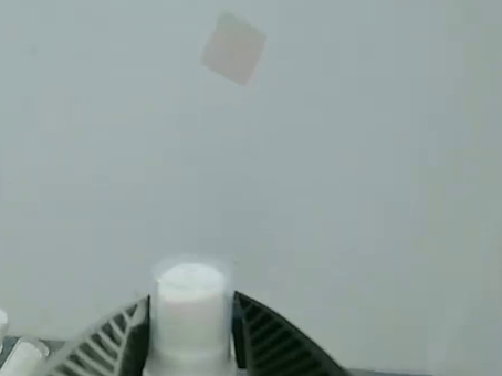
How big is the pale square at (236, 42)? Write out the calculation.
Real size ≈ 5.8 cm
Edges: (221, 74), (247, 22)
Size in pixels = √((247 − 221)² + (74 − 22)²) = 58 px
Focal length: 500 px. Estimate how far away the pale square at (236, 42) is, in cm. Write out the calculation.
Distance = focal length × real size ÷ size in pixels = 500 × 5.8 ÷ 58 = 50.0 cm
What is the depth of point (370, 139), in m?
0.630
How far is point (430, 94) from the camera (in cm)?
63.7
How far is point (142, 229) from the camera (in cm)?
56.0
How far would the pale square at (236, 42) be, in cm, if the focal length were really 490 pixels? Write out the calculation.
Distance = focal length × real size ÷ size in pixels = 490 × 5.8 ÷ 58 = 49.0 cm
